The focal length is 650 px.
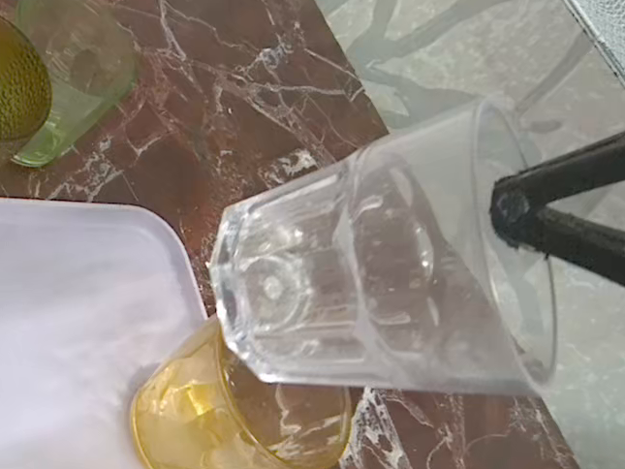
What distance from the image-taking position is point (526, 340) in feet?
0.793

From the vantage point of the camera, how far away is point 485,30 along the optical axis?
76.9 cm

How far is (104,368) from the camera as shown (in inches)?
13.60

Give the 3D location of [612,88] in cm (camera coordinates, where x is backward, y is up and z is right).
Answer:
(-72.4, 12.5, 25.9)

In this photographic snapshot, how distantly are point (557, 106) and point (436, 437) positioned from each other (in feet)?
1.152

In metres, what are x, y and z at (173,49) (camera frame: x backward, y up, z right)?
(-0.546, 0.146, -0.118)

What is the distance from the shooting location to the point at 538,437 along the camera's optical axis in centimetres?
67.4

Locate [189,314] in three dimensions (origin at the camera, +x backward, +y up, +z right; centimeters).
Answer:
(-40.9, -4.8, -7.9)

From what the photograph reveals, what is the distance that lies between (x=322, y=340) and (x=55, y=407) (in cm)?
16.5

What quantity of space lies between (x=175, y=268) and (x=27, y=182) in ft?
0.356

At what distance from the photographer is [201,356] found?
296 millimetres

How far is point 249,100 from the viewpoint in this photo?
594 mm

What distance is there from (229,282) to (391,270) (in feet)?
0.191

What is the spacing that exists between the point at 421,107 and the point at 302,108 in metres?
0.199

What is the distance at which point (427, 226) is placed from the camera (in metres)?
0.210

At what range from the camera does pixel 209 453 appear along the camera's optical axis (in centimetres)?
30.0

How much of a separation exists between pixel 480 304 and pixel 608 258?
0.059 meters

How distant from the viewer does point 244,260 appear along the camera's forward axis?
0.236 meters
